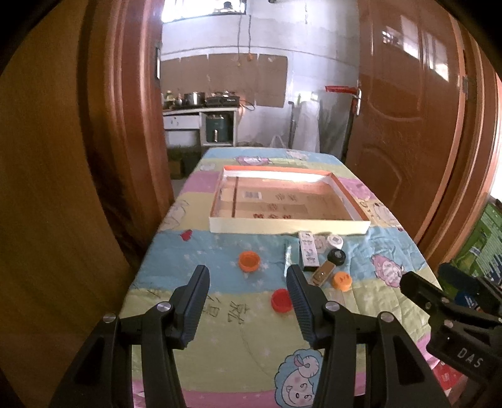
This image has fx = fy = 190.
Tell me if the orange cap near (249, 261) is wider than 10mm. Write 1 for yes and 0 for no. 1
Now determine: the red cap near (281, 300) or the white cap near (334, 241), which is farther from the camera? The white cap.
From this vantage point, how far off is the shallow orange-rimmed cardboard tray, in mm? 317mm.
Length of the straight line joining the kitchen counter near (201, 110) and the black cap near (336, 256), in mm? 1708mm.
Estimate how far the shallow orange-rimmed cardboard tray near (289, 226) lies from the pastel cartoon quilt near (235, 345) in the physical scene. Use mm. 205mm.
